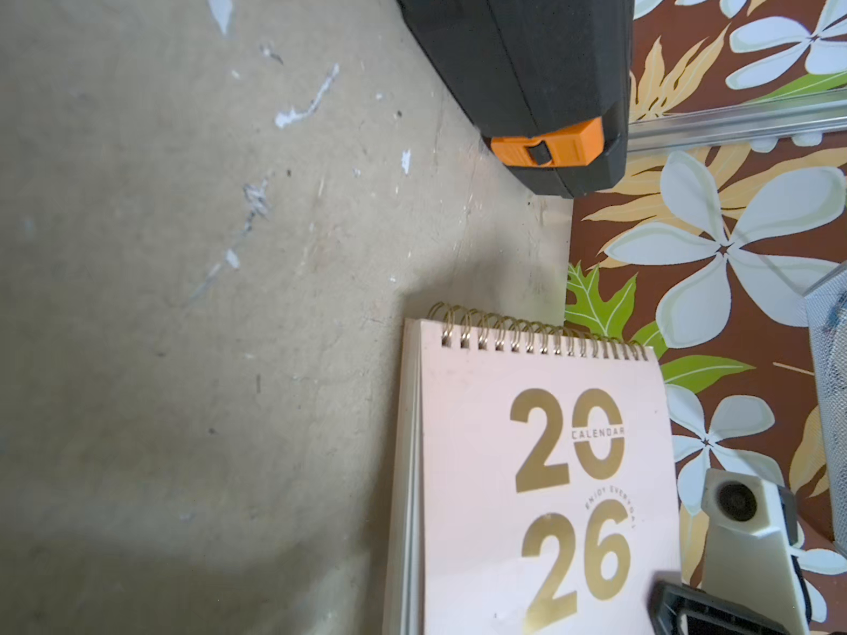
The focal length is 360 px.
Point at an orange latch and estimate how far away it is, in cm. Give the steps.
Location: (571, 146)
Endpoints: (500, 159), (603, 139)
Apparent size = √((603 - 500)² + (159 - 139)²) = 105 px
Real size ≈ 5.3 cm
Depth = focal length · real size / apparent size = 360 · 5.3 / 105 = 18.2 cm
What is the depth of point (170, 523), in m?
0.07
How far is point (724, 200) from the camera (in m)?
0.48
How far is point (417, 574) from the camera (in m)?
0.11
